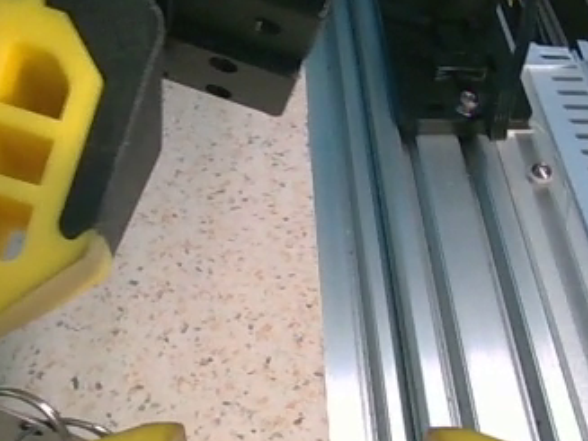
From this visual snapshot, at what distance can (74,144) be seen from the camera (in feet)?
0.356

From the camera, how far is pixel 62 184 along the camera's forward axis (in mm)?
109

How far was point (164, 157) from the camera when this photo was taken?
341 mm

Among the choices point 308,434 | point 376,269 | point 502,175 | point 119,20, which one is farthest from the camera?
point 502,175

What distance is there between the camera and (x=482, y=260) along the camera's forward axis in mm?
312

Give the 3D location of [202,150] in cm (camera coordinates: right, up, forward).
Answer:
(-4.5, 3.5, 34.5)

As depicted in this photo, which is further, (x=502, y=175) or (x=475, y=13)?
(x=475, y=13)

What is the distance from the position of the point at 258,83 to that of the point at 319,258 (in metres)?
0.162

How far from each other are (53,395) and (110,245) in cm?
16.8

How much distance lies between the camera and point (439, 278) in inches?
12.11

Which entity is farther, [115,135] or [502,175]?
[502,175]

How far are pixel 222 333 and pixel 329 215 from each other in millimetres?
79

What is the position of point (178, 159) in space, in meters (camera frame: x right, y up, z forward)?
(-0.056, 0.030, 0.341)

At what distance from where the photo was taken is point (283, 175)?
33.7 centimetres

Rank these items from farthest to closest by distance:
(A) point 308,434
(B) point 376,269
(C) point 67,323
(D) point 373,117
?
(D) point 373,117
(B) point 376,269
(C) point 67,323
(A) point 308,434

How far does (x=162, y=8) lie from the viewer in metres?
0.134

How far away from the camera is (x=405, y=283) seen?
305 millimetres

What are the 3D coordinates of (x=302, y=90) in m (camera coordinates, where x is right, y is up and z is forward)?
(0.005, 0.069, 0.373)

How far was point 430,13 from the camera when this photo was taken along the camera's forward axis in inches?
14.95

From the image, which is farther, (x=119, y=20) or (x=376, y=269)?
(x=376, y=269)

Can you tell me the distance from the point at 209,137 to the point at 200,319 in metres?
0.102

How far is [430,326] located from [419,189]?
76 millimetres

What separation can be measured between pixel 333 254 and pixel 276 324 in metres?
0.045
